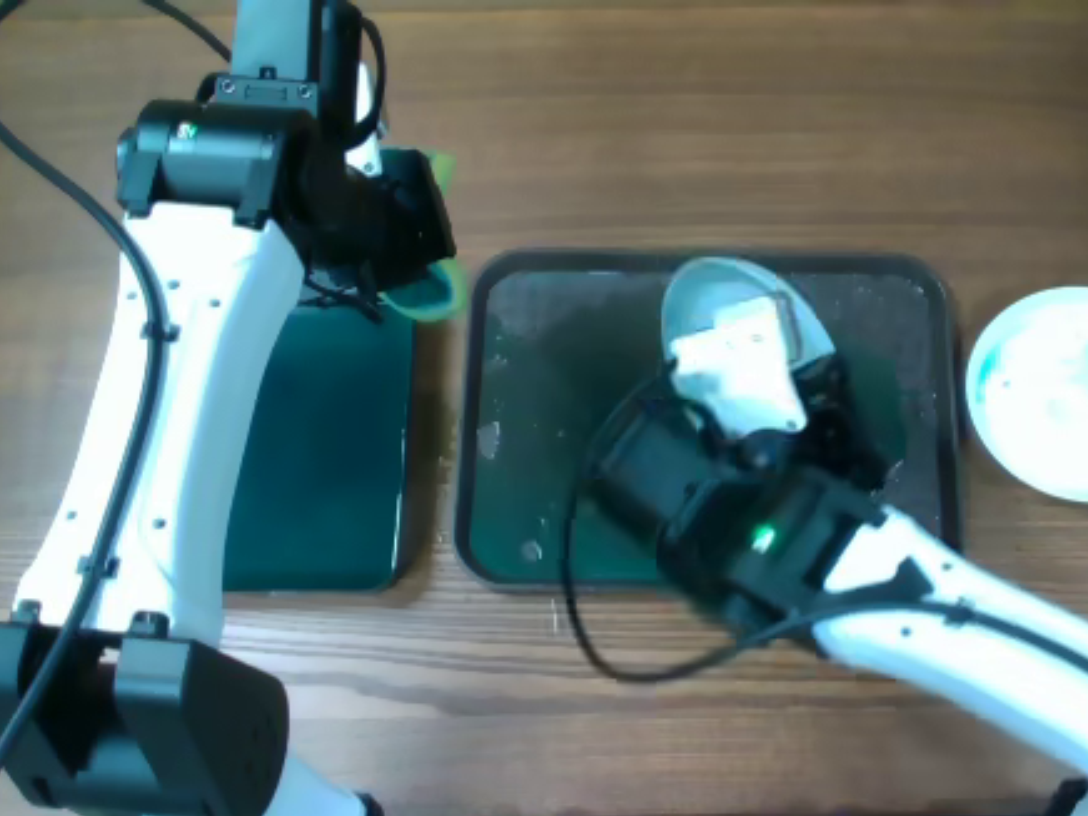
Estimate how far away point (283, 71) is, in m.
0.542
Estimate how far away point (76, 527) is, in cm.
42.8
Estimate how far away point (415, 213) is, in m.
0.662
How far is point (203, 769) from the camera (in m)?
0.434
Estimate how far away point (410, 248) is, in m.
0.663
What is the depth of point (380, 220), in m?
0.631
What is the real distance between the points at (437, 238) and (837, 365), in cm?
25.6
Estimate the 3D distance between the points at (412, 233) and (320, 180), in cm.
14.9
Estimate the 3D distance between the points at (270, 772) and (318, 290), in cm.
29.6
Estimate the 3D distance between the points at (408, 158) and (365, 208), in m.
0.067
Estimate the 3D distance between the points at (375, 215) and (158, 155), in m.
0.152
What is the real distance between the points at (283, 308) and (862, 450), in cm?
31.9
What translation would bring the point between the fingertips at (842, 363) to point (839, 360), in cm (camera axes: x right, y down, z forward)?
-0.4, -0.1, -1.3
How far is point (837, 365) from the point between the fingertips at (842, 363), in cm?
2.1
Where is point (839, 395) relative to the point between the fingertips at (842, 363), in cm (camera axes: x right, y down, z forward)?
-1.8, 2.6, -9.9
